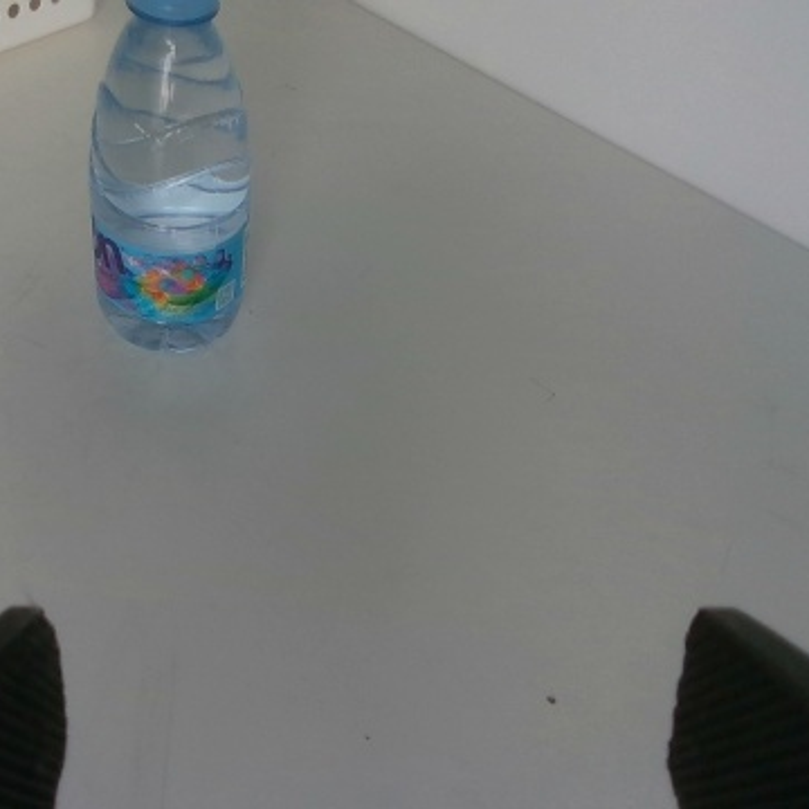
1. Aligning with the bottle at pixel [169, 205]. Lateral correction? Vertical correction? Spell it out.
Left sixty-seven millimetres, up five millimetres.
2. What's the forward offset of the bottle at pixel [169, 205] from the fingertips along the tool axis? Spell it out.
Two hundred ninety-nine millimetres.
